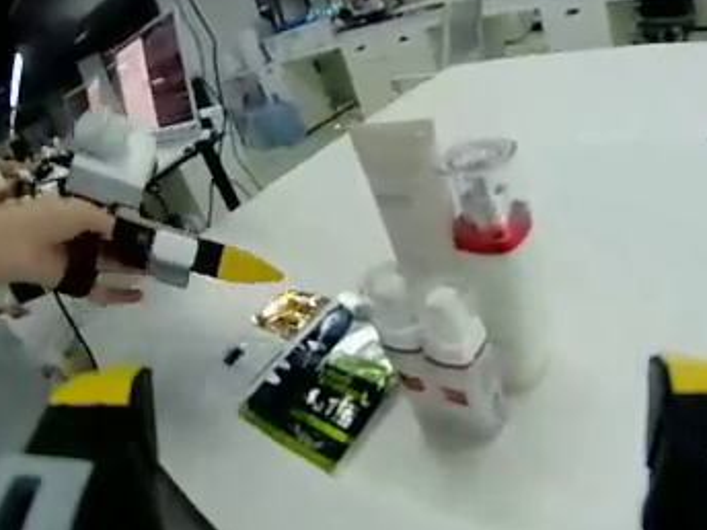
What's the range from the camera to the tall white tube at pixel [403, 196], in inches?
9.4 inches
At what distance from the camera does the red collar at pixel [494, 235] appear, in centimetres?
21.0 centimetres
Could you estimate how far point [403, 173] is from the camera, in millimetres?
231 millimetres
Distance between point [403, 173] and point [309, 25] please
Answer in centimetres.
368.0 centimetres
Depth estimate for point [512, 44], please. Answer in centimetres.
361.7 centimetres
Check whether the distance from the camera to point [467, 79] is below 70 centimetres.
no
